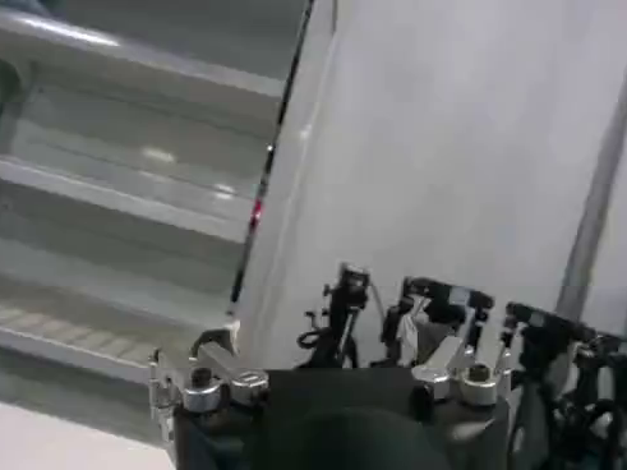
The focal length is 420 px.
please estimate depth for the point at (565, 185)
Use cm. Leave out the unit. 151.6
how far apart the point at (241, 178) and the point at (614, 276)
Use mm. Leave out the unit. 1381
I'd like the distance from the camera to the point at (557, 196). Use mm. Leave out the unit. 1517
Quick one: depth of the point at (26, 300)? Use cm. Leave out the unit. 117.5
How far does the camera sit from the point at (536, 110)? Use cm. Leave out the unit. 151.0
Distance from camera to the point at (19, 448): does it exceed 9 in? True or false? True.
